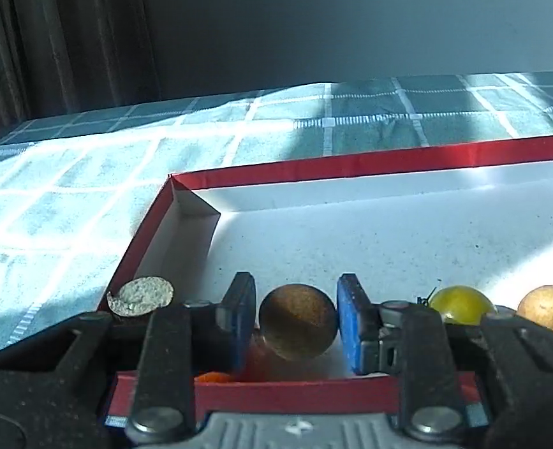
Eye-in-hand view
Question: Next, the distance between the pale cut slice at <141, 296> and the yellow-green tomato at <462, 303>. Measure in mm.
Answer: 151

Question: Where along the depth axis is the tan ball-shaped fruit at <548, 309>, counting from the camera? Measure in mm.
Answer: 190

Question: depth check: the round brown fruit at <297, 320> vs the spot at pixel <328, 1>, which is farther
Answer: spot at pixel <328, 1>

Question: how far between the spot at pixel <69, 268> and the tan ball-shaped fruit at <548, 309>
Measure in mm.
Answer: 292

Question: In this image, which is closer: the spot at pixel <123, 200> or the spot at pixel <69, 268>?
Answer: spot at pixel <69, 268>

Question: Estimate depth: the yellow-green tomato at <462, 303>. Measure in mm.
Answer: 195

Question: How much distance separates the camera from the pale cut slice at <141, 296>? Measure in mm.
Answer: 229

